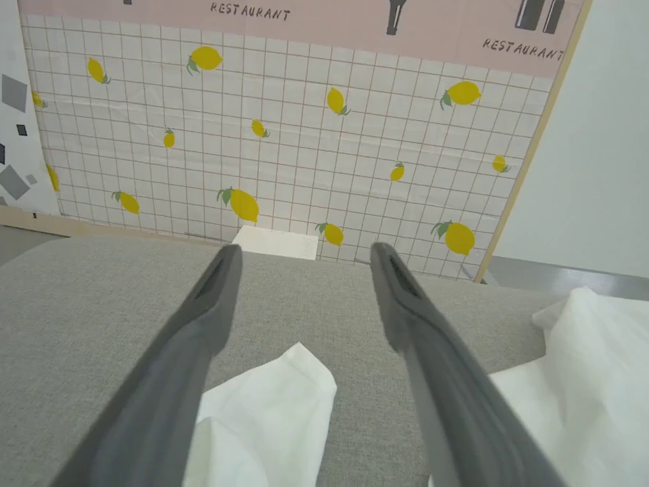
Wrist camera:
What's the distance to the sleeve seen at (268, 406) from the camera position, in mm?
Maybe 218 mm.
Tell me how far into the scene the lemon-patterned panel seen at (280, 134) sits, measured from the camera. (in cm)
It's 80.4 cm away.
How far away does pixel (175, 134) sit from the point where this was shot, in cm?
Around 80.8 cm.
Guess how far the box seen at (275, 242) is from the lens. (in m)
I'd estimate 0.872 m.
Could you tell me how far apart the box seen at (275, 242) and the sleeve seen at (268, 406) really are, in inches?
Straight line: 26.4 in.
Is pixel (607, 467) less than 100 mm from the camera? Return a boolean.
False
